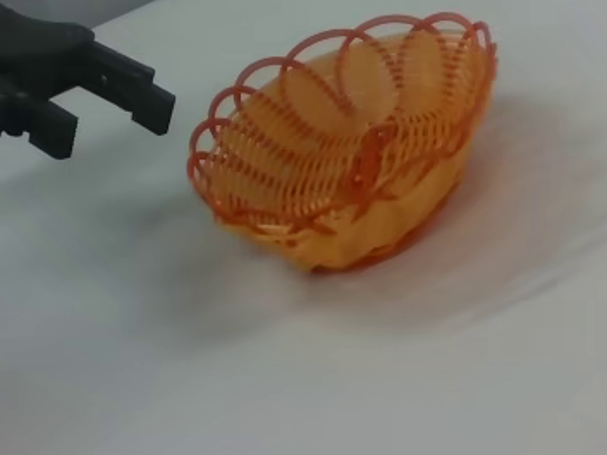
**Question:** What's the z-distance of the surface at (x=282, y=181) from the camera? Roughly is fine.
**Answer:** about 482 mm

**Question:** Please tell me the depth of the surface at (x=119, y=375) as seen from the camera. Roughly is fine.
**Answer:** about 410 mm

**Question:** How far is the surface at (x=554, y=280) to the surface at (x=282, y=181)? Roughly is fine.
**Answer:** about 147 mm

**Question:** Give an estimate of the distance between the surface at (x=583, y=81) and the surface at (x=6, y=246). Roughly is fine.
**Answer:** about 304 mm

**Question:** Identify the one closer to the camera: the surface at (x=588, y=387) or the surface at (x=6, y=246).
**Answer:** the surface at (x=588, y=387)

